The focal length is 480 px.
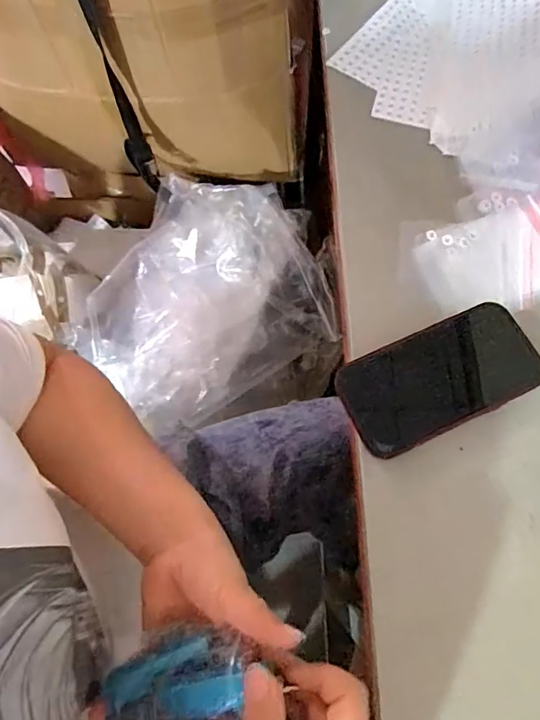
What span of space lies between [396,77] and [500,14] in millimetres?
168

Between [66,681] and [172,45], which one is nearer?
[66,681]

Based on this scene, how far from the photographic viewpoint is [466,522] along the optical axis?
0.359 metres

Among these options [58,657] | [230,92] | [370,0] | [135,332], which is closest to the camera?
[58,657]

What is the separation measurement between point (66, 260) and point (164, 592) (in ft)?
1.973

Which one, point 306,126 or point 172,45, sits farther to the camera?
point 306,126

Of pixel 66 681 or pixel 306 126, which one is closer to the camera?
pixel 66 681

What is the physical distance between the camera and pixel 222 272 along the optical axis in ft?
2.617

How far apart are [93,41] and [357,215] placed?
43.0cm

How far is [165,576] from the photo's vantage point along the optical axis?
32.9 centimetres

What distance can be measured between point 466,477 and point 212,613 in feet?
0.689

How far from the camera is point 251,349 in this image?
0.781 meters

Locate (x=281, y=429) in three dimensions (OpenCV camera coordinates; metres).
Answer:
(0.016, 0.084, 0.579)

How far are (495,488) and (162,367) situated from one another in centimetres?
53.0

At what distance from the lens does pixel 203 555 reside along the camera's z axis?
1.059ft

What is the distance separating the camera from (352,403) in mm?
381

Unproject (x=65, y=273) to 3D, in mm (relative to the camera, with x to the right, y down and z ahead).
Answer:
(-308, -130, 748)

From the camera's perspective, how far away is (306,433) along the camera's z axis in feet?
1.893

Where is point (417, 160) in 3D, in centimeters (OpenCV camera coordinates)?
(15.5, -20.7, 49.6)

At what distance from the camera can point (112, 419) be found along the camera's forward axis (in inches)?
15.29

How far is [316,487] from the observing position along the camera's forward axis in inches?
21.79

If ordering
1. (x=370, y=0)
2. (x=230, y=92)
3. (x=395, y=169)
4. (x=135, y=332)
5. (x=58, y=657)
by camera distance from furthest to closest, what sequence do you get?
(x=135, y=332)
(x=230, y=92)
(x=370, y=0)
(x=395, y=169)
(x=58, y=657)

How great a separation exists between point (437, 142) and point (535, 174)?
0.101 metres
